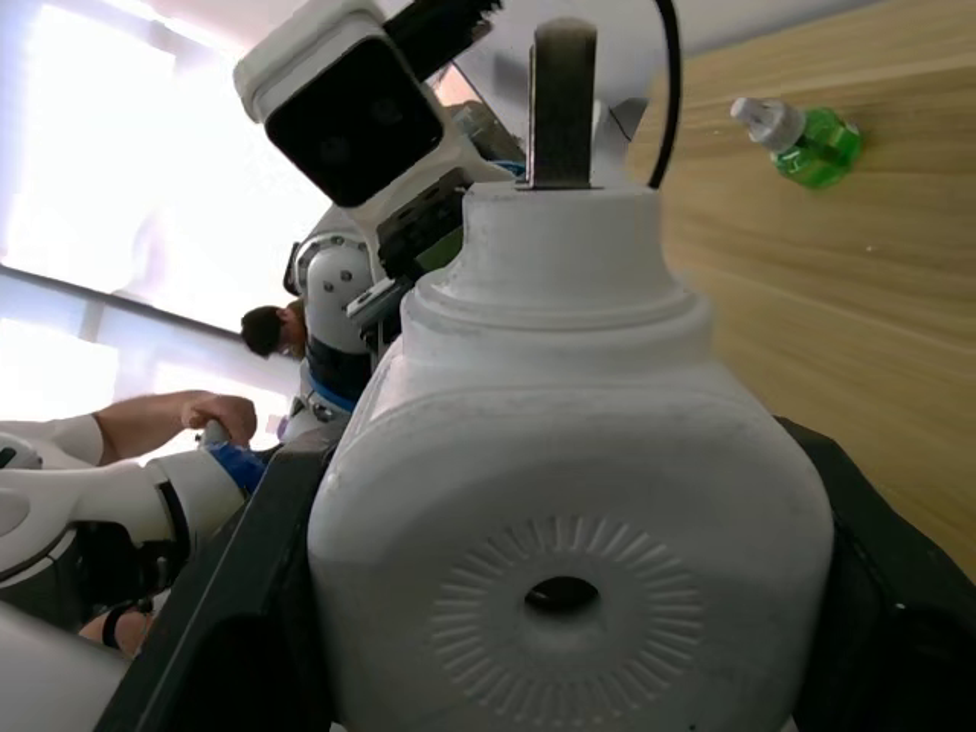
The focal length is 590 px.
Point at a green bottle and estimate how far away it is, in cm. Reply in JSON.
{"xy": [815, 148], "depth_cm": 36.3}
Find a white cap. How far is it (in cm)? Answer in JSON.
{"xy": [773, 122], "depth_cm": 36.4}
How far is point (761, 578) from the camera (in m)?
0.062
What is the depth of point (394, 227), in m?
0.178
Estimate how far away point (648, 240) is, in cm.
6.5
